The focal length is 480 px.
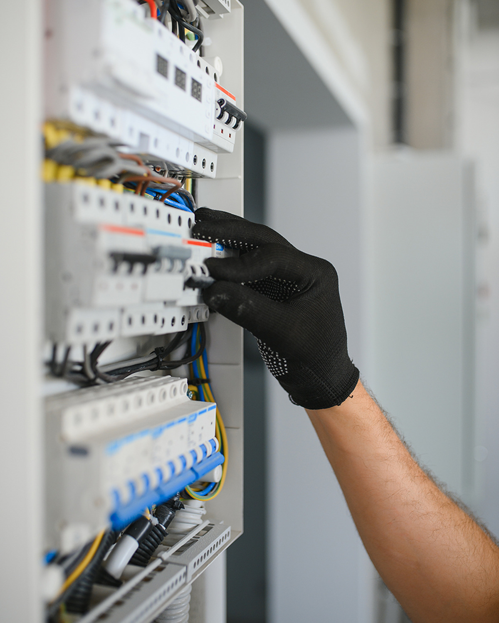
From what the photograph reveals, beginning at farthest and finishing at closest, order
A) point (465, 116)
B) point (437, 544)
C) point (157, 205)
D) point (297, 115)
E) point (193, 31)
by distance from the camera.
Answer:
point (465, 116), point (297, 115), point (437, 544), point (193, 31), point (157, 205)

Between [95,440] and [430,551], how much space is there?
62 centimetres

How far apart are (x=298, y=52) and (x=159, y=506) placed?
99 centimetres

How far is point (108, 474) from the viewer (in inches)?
13.9

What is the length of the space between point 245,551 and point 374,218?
4.72ft

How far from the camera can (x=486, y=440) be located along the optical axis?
10.3 ft

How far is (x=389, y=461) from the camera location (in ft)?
2.41

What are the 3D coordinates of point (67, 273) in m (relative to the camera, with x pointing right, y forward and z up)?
(-0.14, 0.37, 0.03)

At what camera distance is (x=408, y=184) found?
74.7 inches

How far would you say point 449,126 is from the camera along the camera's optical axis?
2.67 m

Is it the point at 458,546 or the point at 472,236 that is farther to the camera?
the point at 472,236

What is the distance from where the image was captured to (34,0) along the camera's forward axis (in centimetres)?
32

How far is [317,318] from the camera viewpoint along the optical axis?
59 cm

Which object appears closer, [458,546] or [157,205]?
[157,205]

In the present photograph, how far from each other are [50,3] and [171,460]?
39cm

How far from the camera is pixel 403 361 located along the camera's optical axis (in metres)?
1.93

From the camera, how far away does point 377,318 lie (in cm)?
196

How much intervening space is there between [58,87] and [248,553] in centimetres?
192

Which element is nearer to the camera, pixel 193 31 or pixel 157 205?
pixel 157 205

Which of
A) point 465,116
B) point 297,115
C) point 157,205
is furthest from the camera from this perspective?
point 465,116

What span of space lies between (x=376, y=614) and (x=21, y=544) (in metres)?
2.17

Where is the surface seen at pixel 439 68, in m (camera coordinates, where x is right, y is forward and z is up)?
(1.09, 2.74, 1.40)

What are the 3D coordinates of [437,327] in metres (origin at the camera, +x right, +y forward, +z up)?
(0.74, 1.87, -0.06)
